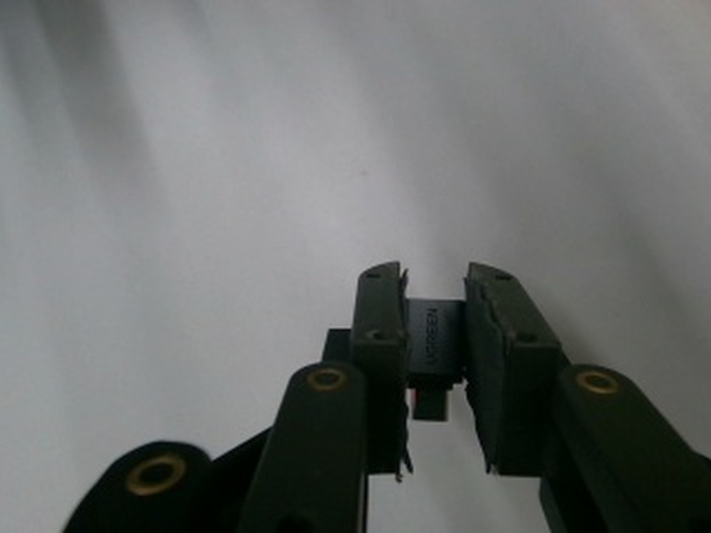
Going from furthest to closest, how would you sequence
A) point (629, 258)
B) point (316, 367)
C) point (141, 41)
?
point (141, 41) → point (629, 258) → point (316, 367)

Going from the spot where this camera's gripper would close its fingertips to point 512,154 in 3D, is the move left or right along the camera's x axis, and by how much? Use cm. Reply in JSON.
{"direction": "right", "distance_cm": 3.2}

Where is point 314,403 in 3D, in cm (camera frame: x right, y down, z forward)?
(-0.6, 1.9, 6.6)

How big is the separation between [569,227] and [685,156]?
41 mm

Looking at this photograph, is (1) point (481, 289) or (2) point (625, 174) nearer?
(1) point (481, 289)

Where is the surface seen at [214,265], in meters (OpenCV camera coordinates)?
(-0.043, 0.000, 0.152)

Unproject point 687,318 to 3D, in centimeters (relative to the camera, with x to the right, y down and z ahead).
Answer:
(9.1, 1.4, 12.6)

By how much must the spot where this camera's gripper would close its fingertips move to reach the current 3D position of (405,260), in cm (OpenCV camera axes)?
(-0.1, -1.0, 3.2)

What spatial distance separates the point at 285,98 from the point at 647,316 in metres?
0.130

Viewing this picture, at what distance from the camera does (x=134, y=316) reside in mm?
152

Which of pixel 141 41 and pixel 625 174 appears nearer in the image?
pixel 625 174

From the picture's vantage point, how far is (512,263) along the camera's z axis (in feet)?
0.452

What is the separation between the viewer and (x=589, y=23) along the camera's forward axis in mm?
153

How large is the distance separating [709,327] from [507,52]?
0.103 metres

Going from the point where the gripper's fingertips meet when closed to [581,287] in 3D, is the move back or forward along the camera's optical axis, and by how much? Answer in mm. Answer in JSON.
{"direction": "forward", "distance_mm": 21}

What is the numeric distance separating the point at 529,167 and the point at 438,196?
0.095 feet

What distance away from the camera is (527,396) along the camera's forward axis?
0.237 ft

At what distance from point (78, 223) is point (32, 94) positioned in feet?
0.184

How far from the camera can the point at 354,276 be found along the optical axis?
14.4 cm

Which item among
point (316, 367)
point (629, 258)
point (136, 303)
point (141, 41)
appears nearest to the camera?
point (316, 367)

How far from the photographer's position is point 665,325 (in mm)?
127

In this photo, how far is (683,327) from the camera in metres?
0.126

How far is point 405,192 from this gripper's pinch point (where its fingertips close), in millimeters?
48

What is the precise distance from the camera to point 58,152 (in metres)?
0.171

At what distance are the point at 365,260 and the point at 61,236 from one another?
101 mm

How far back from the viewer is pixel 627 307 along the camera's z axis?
13.0 centimetres

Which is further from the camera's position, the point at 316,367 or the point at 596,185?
the point at 596,185
